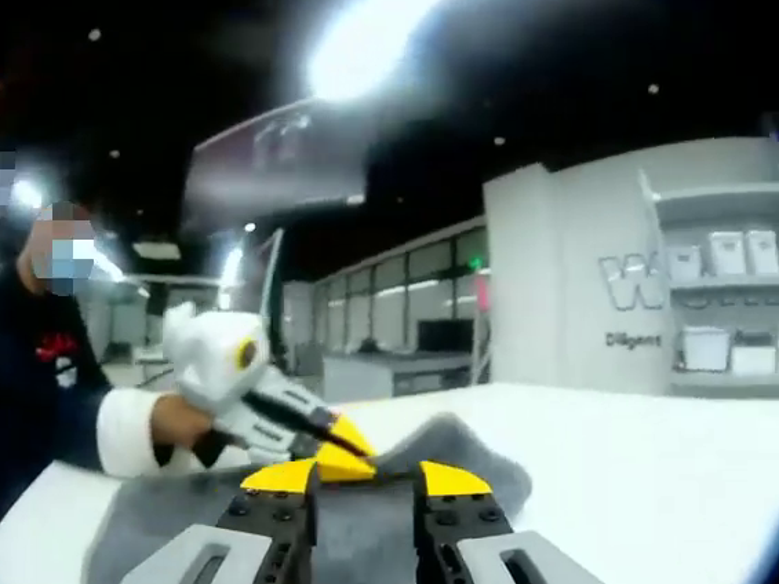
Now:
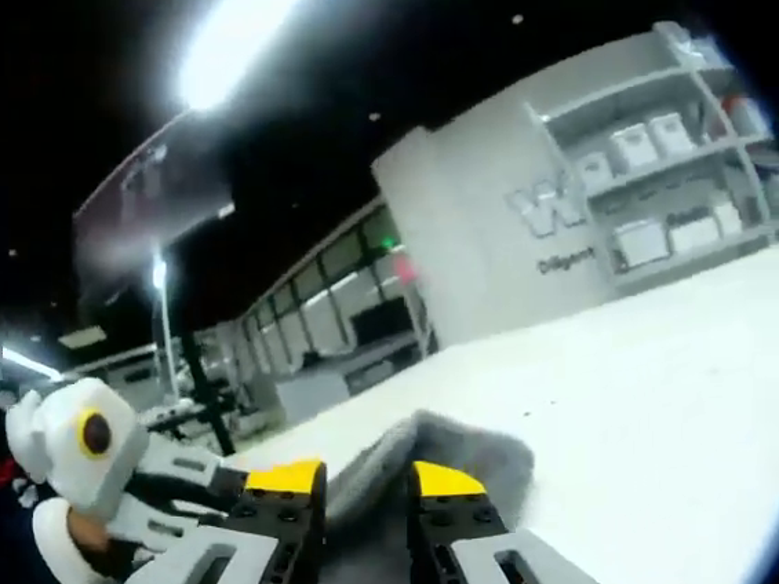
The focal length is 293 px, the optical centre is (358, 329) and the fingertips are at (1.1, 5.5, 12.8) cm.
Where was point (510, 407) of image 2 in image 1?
[533, 451]
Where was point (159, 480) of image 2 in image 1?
[269, 400]
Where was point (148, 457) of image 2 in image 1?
[263, 383]
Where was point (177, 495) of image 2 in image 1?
[279, 416]
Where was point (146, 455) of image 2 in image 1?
[262, 380]
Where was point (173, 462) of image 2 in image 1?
[283, 391]
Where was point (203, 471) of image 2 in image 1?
[306, 404]
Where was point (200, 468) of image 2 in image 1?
[304, 402]
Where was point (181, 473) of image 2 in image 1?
[288, 400]
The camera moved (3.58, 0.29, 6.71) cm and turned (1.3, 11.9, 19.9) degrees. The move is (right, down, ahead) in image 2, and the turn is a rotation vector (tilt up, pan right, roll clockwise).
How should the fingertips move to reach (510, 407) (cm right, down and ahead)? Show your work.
In image 1: (533, 451)
Lens distortion: too large to triangulate
Depth by eye ≈ 31.9 cm
Right of the camera ≈ 18.9 cm
Down from the camera ≈ 9.6 cm
Offset = (right, down, depth) - fingertips = (18.9, 9.6, 31.9) - (1.1, 5.5, 12.8) = (17.8, 4.1, 19.1) cm
Would closing now pinch that exact spot? no
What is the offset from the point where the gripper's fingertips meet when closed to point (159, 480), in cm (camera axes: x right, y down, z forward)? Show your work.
In image 1: (269, 400)
Lens distortion: too large to triangulate
Depth by eye ≈ 13.8 cm
Right of the camera ≈ -12.9 cm
Down from the camera ≈ 9.8 cm
Offset = (right, down, depth) - fingertips = (-12.9, 9.8, 13.8) - (1.1, 5.5, 12.8) = (-14.0, 4.3, 1.0) cm
Would closing now pinch that exact spot? no
